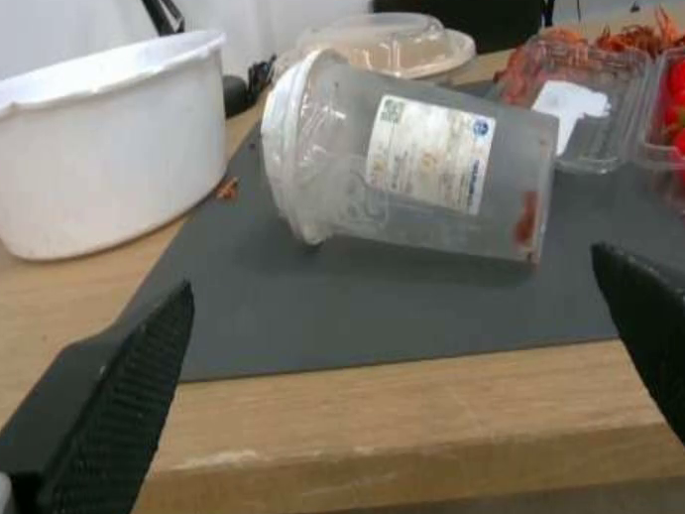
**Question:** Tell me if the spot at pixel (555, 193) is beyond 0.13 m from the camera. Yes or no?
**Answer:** Yes

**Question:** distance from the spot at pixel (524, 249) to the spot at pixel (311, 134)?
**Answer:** Approx. 0.118 m

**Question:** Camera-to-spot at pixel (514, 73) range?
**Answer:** Approx. 0.428 m

